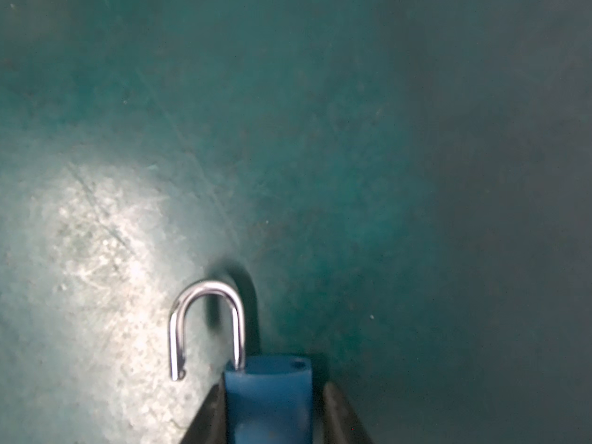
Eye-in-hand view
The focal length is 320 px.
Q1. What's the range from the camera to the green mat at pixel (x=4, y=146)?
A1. 8.9 centimeters

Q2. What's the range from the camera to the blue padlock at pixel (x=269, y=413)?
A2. 8.5 centimeters

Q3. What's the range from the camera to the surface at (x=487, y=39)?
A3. 9.5 centimeters

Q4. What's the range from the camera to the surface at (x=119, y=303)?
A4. 9.3 centimeters

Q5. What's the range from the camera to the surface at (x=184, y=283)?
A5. 9.4 centimeters

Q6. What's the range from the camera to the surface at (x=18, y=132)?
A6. 8.9 centimeters

